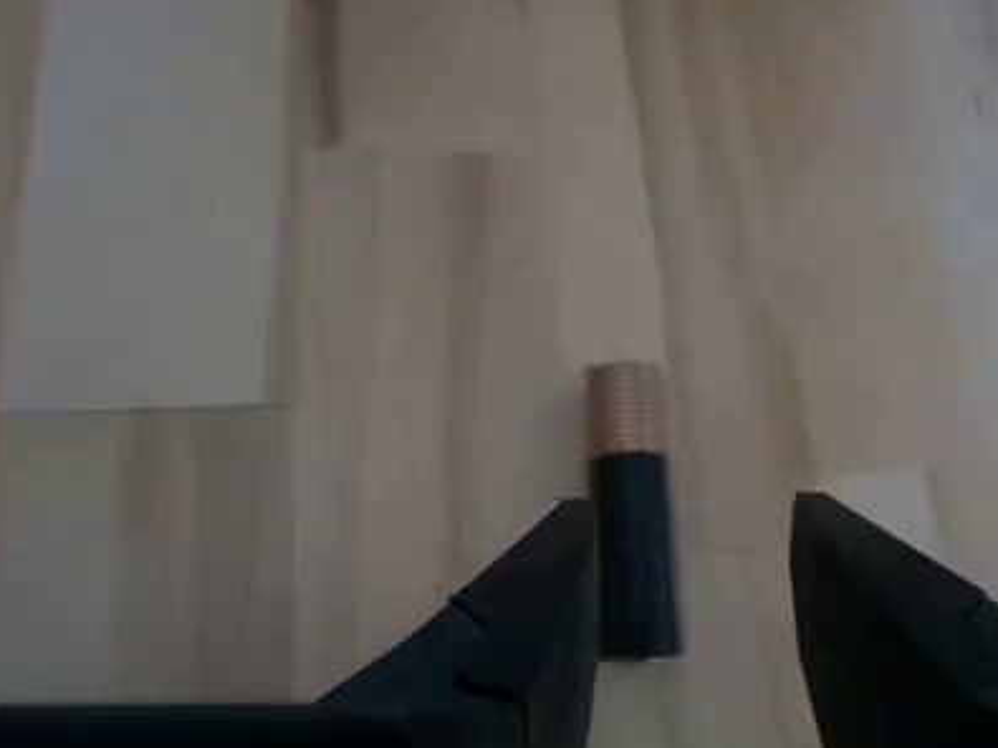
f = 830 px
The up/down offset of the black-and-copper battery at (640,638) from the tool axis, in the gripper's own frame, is 0.025 m down.
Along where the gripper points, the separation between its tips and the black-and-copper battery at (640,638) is 0.011 m.
